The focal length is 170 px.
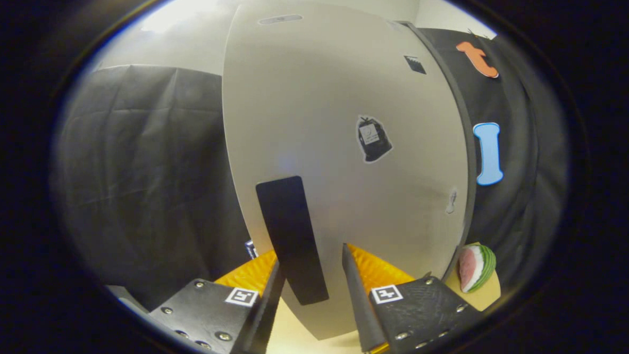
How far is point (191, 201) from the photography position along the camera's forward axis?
0.65m

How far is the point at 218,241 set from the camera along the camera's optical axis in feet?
2.41

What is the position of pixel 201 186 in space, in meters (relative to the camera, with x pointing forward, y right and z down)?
(0.705, -0.536, 0.048)

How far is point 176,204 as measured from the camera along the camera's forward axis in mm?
572

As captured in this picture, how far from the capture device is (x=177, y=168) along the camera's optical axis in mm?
591

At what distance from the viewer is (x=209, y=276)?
628 millimetres

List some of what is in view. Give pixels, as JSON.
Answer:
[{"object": "black bag-shaped sticker", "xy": [374, 138]}, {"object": "toy watermelon slice", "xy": [476, 268]}]

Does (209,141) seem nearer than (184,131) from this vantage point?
No

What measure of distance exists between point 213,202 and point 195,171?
19.8 centimetres

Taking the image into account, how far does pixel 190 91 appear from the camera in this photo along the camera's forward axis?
61.5 cm

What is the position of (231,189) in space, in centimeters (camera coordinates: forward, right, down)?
(86.2, -44.6, 7.4)

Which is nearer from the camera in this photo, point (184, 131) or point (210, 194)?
point (184, 131)

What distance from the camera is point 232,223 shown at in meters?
0.83

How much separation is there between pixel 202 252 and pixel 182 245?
0.392 feet

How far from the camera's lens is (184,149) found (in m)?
0.63

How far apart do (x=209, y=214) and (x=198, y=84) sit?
0.79 m

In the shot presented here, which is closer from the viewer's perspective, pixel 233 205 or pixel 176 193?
pixel 176 193

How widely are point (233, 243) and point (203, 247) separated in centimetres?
18.1
